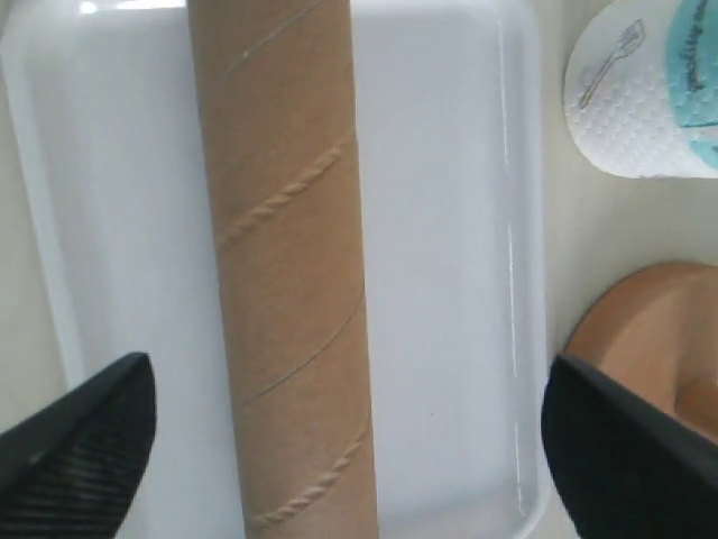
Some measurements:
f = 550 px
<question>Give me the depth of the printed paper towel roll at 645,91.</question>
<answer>7.8 inches</answer>
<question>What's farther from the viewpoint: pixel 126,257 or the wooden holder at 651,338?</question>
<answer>the wooden holder at 651,338</answer>
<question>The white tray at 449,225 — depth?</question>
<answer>9.5 inches</answer>
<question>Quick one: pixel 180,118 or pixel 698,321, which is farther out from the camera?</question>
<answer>pixel 698,321</answer>
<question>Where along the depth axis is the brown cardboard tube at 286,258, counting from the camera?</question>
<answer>6.5 inches</answer>
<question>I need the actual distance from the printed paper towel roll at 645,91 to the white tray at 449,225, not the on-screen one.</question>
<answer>3.5 inches</answer>
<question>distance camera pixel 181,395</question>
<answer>8.7 inches</answer>
